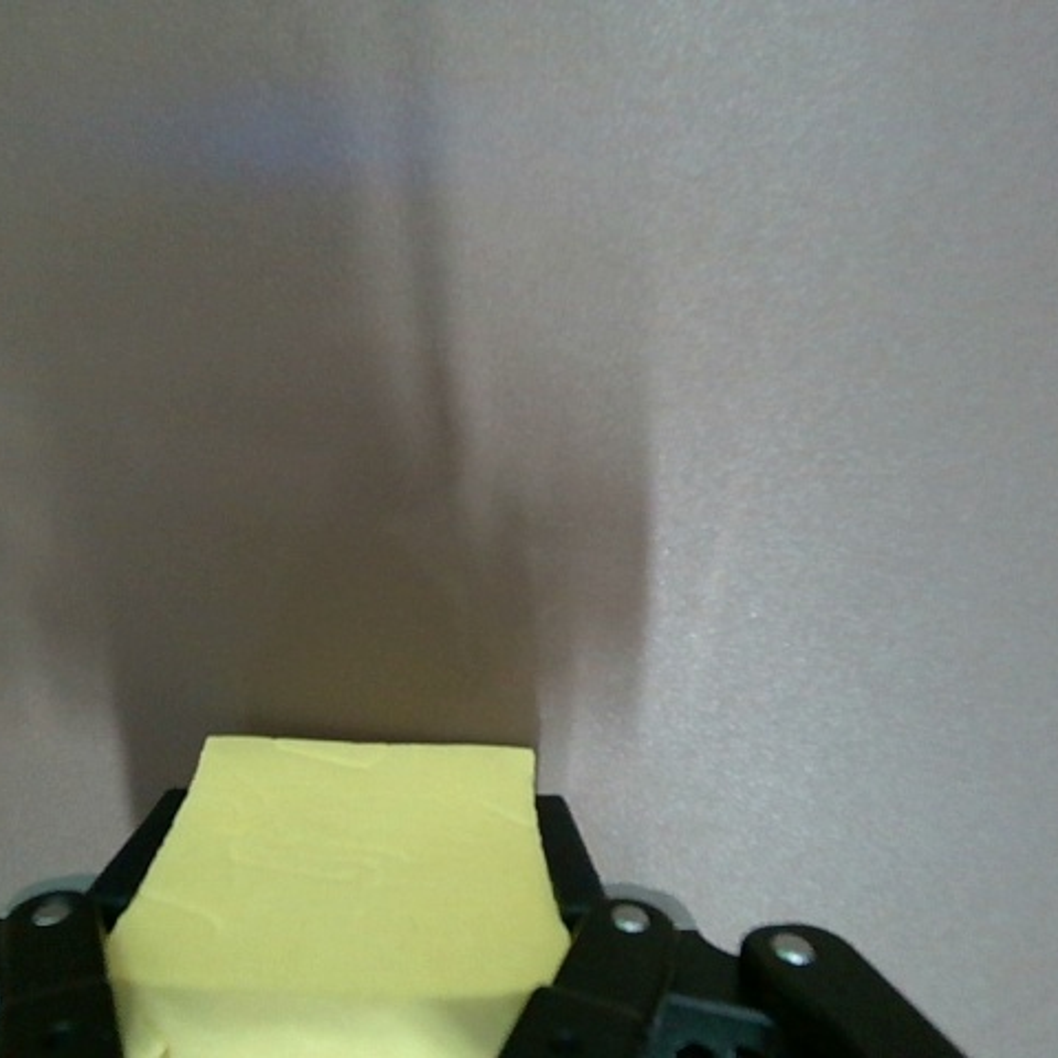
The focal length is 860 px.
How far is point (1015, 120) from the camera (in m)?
0.124
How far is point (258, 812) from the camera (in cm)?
13.8
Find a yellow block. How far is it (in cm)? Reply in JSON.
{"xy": [347, 898], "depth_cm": 12.1}
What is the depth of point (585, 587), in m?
0.150
